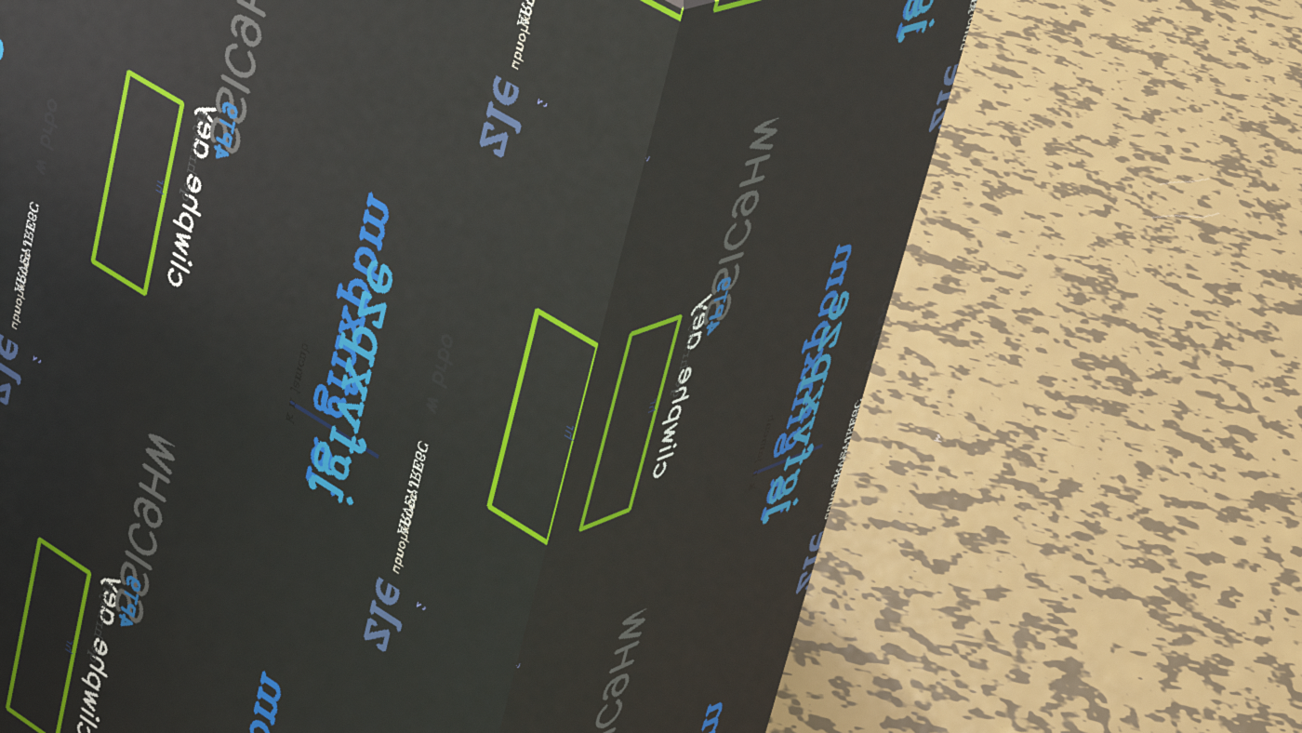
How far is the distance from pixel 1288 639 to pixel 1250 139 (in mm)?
232

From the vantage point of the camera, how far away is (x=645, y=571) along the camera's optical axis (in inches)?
19.23

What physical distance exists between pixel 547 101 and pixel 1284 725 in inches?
10.98

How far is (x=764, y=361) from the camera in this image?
0.488 metres

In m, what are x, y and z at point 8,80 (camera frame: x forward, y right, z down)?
(0.505, -0.079, -0.035)

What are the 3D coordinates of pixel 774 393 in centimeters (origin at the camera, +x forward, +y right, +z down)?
(49.3, 1.5, 0.3)

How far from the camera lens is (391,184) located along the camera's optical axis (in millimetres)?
469

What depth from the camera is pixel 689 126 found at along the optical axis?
45.0 centimetres

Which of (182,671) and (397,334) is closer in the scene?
(397,334)

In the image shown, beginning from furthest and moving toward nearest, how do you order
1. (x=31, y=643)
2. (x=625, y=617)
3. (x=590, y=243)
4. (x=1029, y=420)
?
1. (x=1029, y=420)
2. (x=31, y=643)
3. (x=625, y=617)
4. (x=590, y=243)

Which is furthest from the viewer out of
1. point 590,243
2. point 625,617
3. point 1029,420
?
point 1029,420

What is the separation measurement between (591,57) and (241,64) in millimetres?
53

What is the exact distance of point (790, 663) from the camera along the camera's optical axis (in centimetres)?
66.8

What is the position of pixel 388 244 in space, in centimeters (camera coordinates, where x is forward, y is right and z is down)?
(47.2, -3.0, -1.4)

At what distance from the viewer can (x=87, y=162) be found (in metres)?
0.499

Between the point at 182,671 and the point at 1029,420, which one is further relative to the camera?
the point at 1029,420

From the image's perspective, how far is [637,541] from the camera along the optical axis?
48.3 centimetres

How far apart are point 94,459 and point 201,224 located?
0.127 feet

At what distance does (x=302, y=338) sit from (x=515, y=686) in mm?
48

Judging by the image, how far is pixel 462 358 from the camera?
18.45 inches

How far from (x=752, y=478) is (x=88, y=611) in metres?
0.087

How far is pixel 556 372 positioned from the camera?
46.0cm

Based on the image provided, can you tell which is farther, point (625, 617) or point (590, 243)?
point (625, 617)
